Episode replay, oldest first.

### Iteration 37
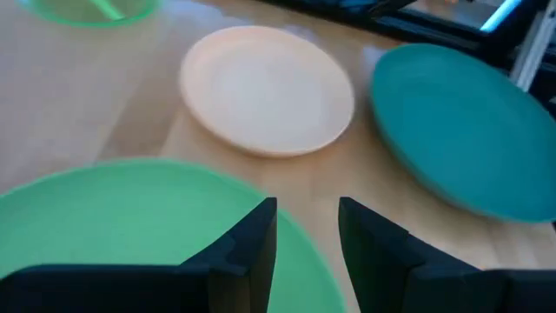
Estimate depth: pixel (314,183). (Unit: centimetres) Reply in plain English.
In camera coordinates, pixel (314,183) has a depth of 26.1 centimeters.

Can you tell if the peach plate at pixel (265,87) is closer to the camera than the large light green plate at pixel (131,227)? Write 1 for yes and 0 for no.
0

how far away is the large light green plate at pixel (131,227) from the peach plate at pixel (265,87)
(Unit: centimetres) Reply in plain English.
The estimated distance from the large light green plate at pixel (131,227) to the peach plate at pixel (265,87) is 19.2 centimeters.

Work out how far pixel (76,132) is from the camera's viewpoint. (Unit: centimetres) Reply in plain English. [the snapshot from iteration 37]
In camera coordinates, pixel (76,132) has a depth of 23.3 centimeters.


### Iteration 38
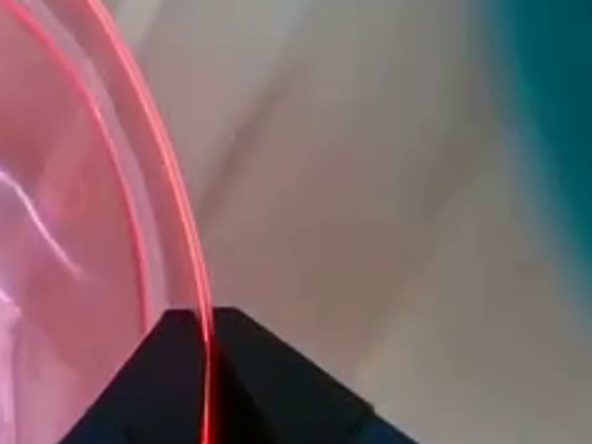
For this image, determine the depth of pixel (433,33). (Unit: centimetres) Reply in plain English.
In this image, the depth of pixel (433,33) is roughly 17.6 centimeters.

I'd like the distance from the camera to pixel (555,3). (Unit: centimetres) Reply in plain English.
From where the picture was taken, pixel (555,3) is about 17.2 centimeters away.

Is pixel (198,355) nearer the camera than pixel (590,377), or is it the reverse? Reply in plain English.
From the camera's viewpoint, the closer of pixel (198,355) and pixel (590,377) is pixel (198,355).

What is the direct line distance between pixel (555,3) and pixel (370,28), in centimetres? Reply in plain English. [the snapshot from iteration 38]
A string stretched from pixel (555,3) to pixel (370,28) would measure 3.5 centimeters.

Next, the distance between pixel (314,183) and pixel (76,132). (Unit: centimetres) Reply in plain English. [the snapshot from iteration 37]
The segment joining pixel (314,183) and pixel (76,132) has a length of 20.9 centimeters.

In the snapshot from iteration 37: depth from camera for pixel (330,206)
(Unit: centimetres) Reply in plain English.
Looking through the camera, pixel (330,206) is about 25.2 centimeters away.

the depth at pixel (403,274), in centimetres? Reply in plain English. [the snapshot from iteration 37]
The camera is separated from pixel (403,274) by 6.0 centimeters.

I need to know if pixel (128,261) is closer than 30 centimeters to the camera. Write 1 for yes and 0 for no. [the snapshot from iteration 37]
1

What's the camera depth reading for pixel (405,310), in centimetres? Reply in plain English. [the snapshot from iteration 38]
From where the picture was taken, pixel (405,310) is about 18.2 centimeters away.

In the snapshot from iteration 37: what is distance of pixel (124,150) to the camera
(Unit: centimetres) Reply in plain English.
Along the camera's viewing axis, pixel (124,150) is 23.4 centimeters out.

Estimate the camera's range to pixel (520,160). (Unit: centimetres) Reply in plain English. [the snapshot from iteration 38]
The camera is separated from pixel (520,160) by 17.6 centimeters.

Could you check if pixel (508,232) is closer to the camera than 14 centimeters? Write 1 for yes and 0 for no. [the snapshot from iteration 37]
0

